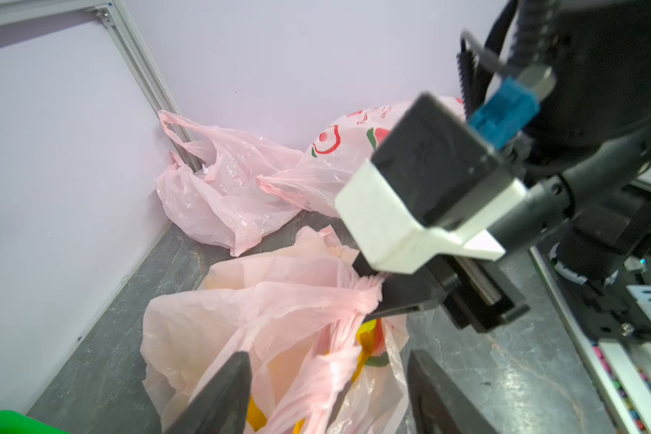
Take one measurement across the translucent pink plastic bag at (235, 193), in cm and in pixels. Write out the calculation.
True span ≈ 28.4 cm
Endpoints: (161, 174), (299, 209)
Span in the image = √((299 − 161)² + (209 − 174)²) = 142 px
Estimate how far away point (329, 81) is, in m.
0.55
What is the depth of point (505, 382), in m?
0.29
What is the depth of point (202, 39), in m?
0.53
